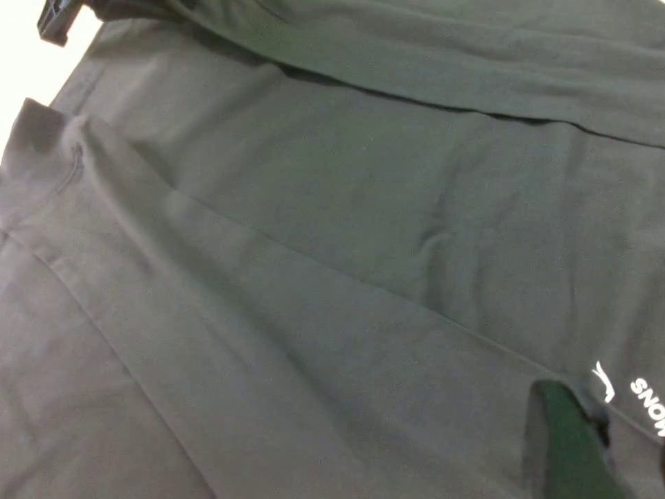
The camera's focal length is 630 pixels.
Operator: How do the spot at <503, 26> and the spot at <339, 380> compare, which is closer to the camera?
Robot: spot at <339, 380>
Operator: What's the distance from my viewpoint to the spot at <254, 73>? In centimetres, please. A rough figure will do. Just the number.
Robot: 50
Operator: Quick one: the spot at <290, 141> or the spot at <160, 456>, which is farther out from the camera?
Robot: spot at <290, 141>
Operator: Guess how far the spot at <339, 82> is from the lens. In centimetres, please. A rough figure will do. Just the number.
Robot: 49
